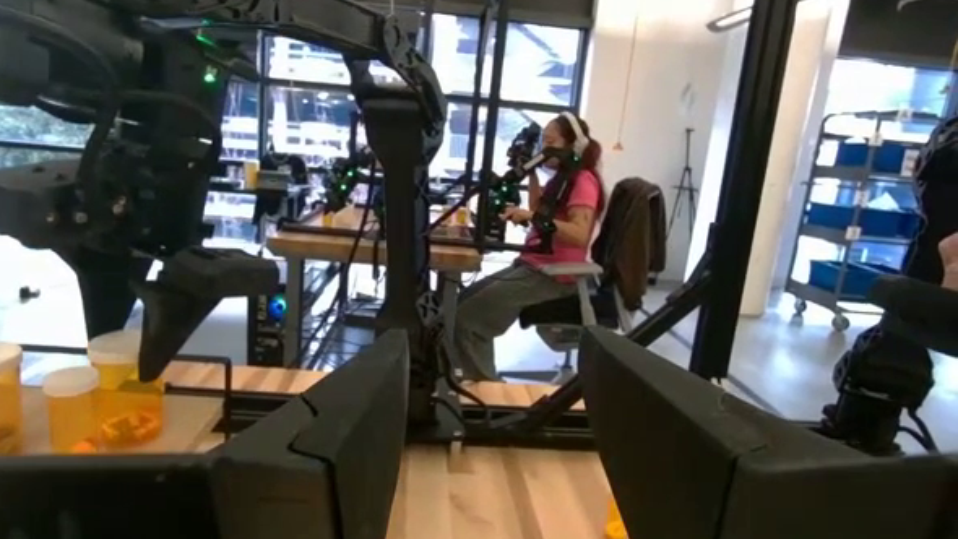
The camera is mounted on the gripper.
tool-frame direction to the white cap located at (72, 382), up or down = down
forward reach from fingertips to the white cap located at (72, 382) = 6.1 inches
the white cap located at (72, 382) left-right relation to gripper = left
